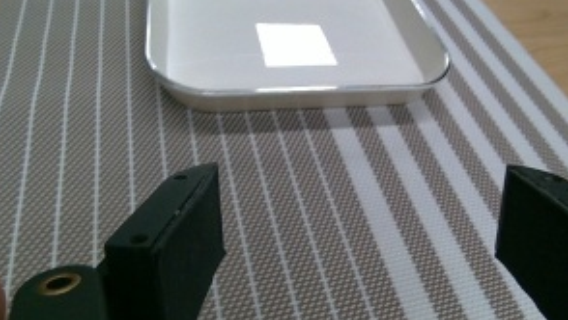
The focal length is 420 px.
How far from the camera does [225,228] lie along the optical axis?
0.161 meters

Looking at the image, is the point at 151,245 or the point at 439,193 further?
the point at 439,193

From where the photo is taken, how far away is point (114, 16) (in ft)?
0.781

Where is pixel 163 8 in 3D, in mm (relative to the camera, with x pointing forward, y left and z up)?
(239, 66, 83)

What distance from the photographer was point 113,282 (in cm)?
6.8

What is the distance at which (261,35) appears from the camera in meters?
0.240

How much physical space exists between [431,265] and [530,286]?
8.1 cm

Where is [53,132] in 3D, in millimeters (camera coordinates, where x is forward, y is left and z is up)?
(184, 95, 11)

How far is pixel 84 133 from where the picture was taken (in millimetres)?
185

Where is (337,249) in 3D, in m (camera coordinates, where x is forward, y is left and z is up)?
(0.159, -0.021, -0.034)

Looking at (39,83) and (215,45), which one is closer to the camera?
(39,83)

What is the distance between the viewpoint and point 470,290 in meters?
0.152

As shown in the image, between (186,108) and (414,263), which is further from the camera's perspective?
(186,108)

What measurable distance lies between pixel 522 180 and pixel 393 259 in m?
0.084

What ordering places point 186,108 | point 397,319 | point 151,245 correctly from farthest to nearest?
point 186,108
point 397,319
point 151,245

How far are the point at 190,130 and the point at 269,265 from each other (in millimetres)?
73

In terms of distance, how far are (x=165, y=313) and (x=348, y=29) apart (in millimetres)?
219

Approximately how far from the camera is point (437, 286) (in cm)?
15.2

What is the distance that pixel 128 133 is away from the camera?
0.187 meters

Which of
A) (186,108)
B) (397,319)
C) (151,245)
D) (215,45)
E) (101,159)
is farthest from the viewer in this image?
(215,45)

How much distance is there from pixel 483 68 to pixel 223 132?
6.36 inches

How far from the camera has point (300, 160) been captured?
185mm

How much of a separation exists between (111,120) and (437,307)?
0.155 metres
